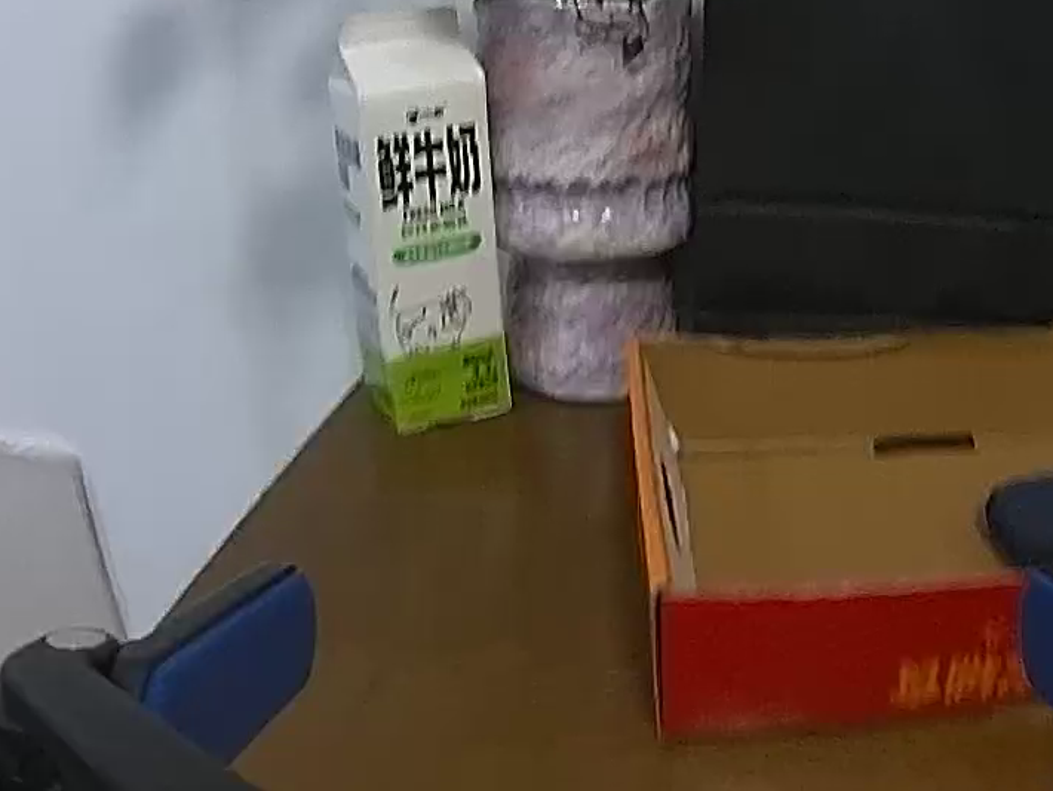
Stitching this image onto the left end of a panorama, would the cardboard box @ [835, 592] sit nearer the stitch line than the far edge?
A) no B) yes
B

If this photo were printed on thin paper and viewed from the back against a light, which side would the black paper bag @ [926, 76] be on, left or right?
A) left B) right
A

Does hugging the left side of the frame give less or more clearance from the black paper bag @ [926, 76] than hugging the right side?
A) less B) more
B

